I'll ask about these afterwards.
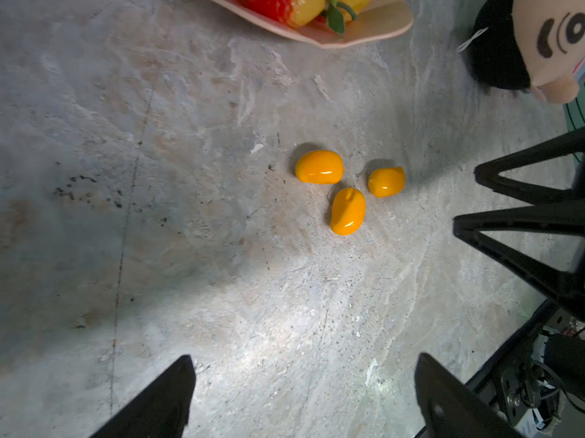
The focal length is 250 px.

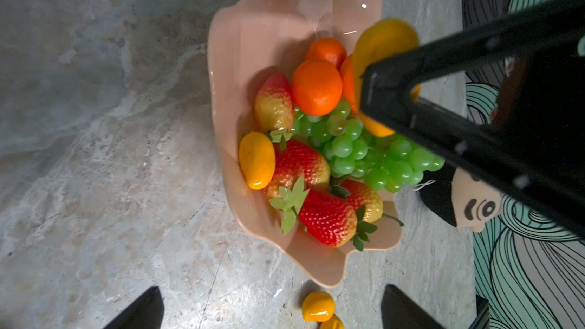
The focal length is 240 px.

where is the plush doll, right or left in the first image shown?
Right

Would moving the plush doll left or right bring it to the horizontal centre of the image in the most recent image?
Left

